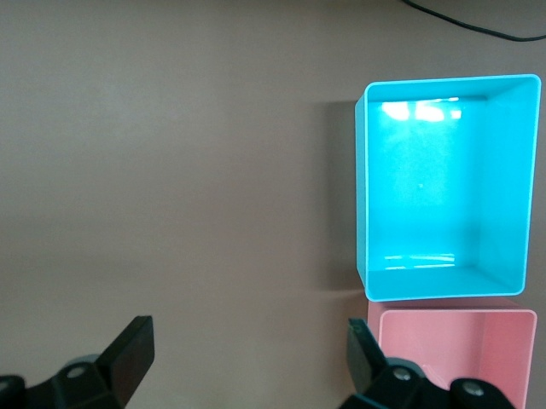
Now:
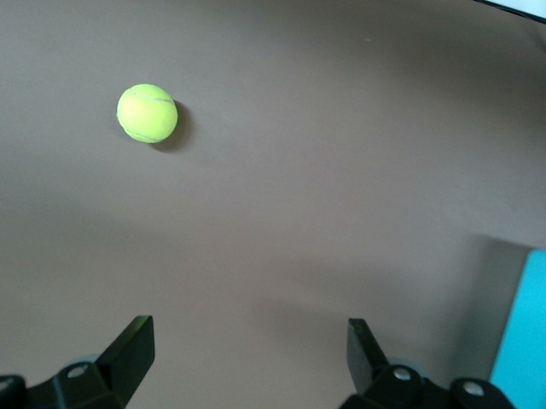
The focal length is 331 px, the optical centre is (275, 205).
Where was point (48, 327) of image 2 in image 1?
[42, 268]
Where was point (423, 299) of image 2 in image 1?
[292, 164]
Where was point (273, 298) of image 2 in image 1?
[189, 197]
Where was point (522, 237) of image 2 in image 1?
[347, 98]
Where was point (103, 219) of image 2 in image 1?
[51, 179]
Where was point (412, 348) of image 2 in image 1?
[296, 202]
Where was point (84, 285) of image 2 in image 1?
[55, 230]
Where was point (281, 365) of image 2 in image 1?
[211, 243]
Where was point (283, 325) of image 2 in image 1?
[202, 214]
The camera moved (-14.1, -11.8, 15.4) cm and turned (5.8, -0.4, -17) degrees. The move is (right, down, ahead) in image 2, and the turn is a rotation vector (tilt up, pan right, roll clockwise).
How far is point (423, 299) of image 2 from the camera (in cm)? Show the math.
Same point in image 1: (292, 164)
Lens distortion: small
Corrected for the turn = (292, 164) rotated by (-5.8, 0.4, 17) degrees = (300, 204)
Disparity in x = 300 - 423 = -123 px
Pixels from centre = 300 - 275 = 25 px
Depth = (focal length × move right - pixels from centre × move ahead) / disparity = (331 × (-14.1) - 25 × 15.4) / (-123) = (-4667.1 - 385) / (-123) = -5052.1 / (-123) = 41.1 cm
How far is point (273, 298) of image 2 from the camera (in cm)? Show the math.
Same point in image 1: (189, 197)
Lens distortion: small
Corrected for the turn = (189, 197) rotated by (-5.8, 0.4, 17) degrees = (193, 206)
Disparity in y = 206 - 298 = -92 px
Pixels from centre = 206 - 205 = 1 px
Depth = (focal length × move down - pixels from centre × move ahead) / disparity = (331 × (-11.8) - 1 × 15.4) / (-92) = (-3905.8 - 15.4) / (-92) = -3921.2 / (-92) = 42.6 cm
